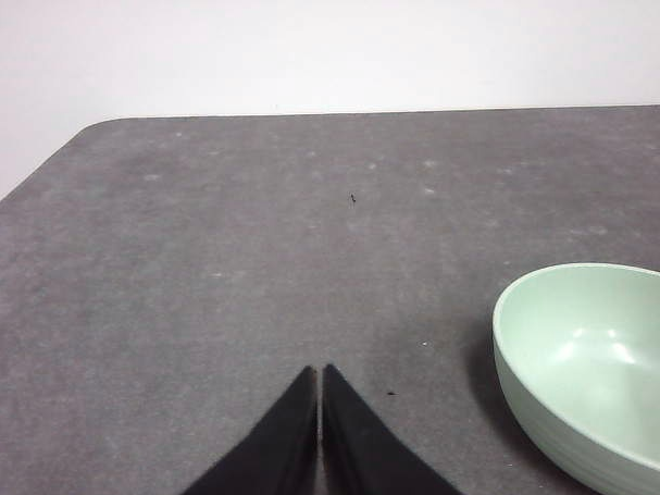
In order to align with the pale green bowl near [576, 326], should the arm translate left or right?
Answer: I'm going with right.
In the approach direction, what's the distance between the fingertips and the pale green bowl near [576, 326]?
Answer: The pale green bowl near [576, 326] is 15.0 centimetres ahead.
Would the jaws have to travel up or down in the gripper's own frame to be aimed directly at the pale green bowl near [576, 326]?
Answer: In the tool frame, pointing straight at the pale green bowl near [576, 326] requires the gripper to move down.
